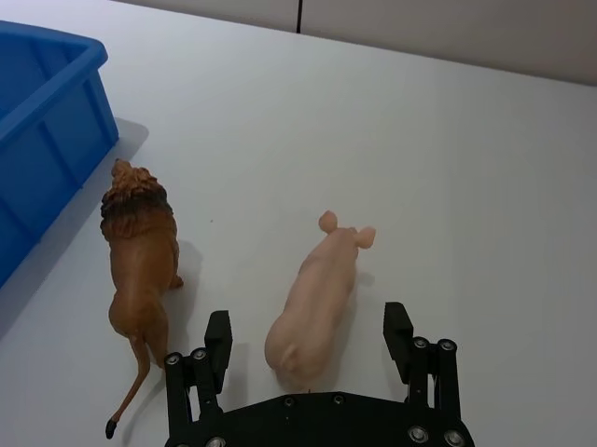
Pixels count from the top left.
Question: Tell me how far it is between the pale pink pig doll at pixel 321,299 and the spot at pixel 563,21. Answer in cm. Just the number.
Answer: 39.1

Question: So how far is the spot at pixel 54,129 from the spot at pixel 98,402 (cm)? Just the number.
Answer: 15.3

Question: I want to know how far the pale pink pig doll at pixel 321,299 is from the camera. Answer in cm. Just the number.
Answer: 17.0

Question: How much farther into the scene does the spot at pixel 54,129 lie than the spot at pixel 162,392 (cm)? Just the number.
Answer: 3.9

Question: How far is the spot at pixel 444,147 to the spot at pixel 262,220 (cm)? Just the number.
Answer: 17.1

